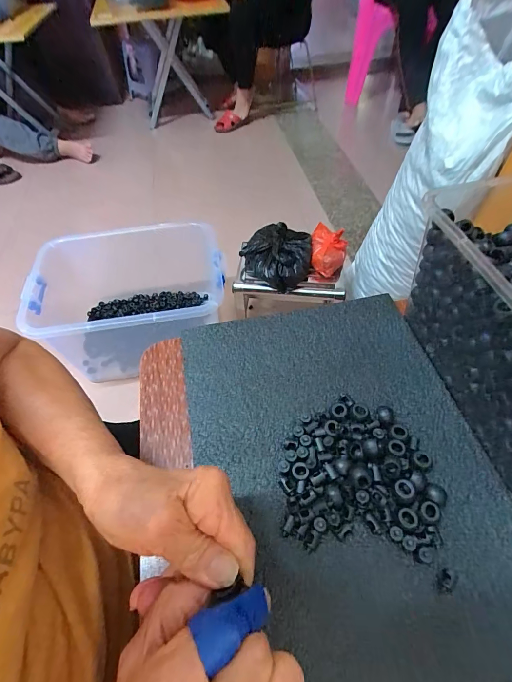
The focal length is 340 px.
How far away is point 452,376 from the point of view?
327 mm

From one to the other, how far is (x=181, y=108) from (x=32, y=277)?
1.734m

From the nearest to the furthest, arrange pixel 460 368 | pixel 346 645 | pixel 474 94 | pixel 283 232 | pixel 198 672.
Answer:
pixel 198 672, pixel 346 645, pixel 460 368, pixel 474 94, pixel 283 232

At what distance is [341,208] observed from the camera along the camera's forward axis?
142.3cm

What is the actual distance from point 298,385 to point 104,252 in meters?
1.004

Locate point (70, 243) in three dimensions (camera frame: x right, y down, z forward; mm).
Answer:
(-593, -312, 1090)

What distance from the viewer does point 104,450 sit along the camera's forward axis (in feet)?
0.738

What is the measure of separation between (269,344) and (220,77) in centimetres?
252.6

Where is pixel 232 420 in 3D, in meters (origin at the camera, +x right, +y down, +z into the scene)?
(-0.022, 0.075, 0.318)

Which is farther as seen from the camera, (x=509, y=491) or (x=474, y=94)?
(x=474, y=94)

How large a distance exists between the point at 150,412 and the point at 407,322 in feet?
0.960

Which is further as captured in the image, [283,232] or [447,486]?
[283,232]

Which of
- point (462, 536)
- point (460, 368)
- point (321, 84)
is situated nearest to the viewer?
point (462, 536)

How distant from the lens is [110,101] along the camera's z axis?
2.095 metres

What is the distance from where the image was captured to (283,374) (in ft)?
1.141

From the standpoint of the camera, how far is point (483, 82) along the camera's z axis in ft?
1.834

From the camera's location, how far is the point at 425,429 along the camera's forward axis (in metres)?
0.310

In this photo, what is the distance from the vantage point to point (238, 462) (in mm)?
296

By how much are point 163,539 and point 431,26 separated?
7.771 feet

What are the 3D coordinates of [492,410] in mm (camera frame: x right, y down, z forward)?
(195, 57, 280)

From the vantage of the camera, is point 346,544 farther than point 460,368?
No

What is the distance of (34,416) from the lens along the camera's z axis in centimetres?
25.6

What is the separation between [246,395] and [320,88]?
248.4cm
